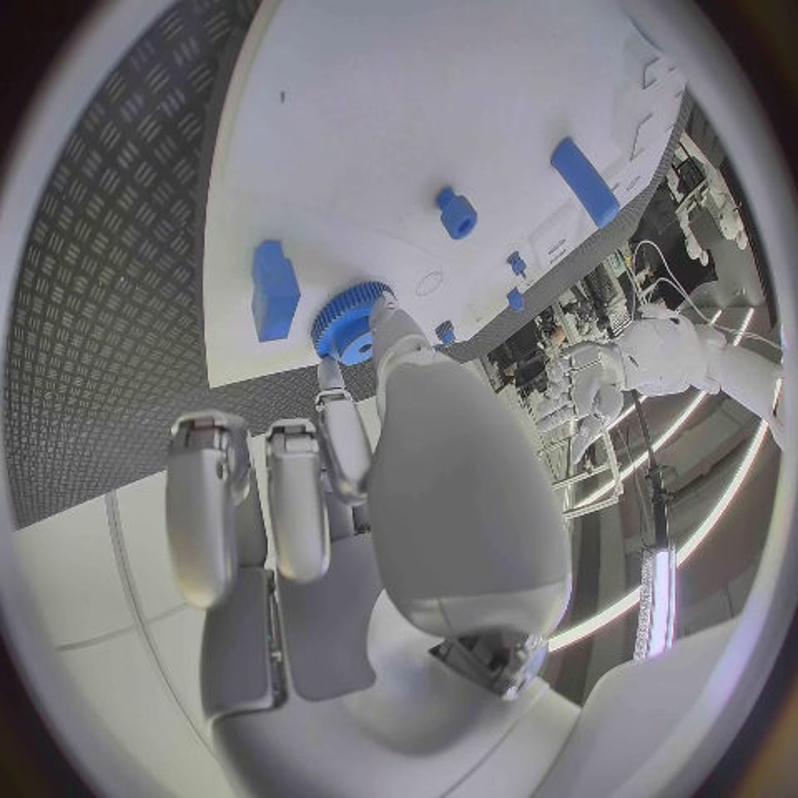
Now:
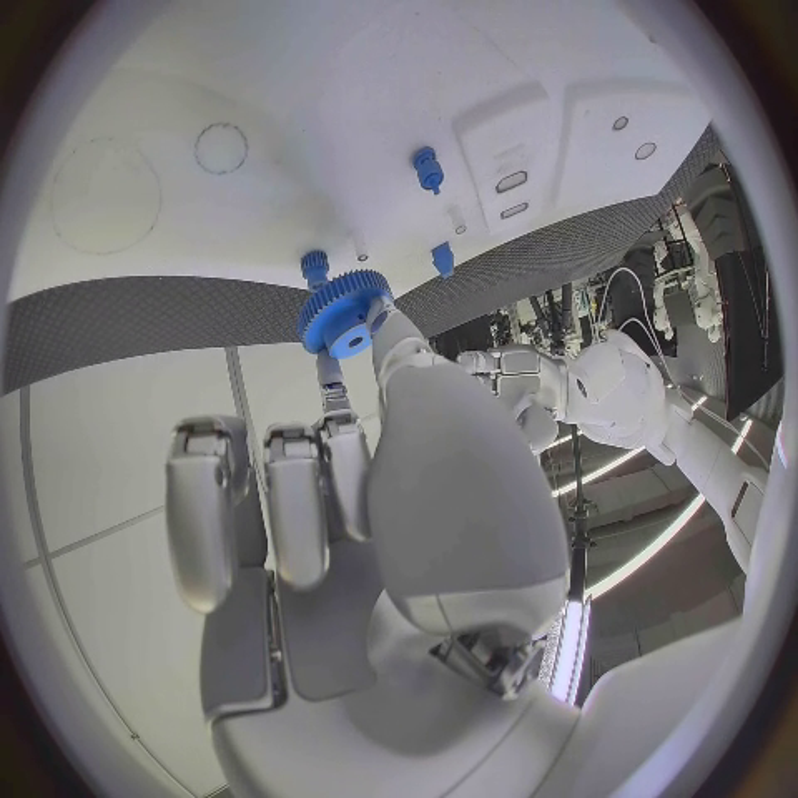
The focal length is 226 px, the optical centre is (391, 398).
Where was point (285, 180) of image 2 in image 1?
[449, 287]
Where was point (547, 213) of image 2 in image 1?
[577, 241]
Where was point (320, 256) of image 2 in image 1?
[449, 321]
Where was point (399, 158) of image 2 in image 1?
[502, 259]
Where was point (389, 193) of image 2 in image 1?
[493, 276]
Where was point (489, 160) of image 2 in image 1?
[544, 239]
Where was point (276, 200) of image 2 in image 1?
[441, 297]
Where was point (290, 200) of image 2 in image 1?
[447, 295]
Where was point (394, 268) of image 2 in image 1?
[484, 312]
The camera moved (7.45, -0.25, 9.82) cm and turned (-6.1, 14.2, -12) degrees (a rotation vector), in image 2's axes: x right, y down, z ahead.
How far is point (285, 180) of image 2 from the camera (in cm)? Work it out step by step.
In image 1: (449, 287)
Lens distortion: too large to triangulate
Estimated depth ≈ 8.4 cm
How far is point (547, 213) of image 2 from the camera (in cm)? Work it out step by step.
In image 1: (577, 241)
Lens distortion: too large to triangulate
Estimated depth ≈ 15.7 cm
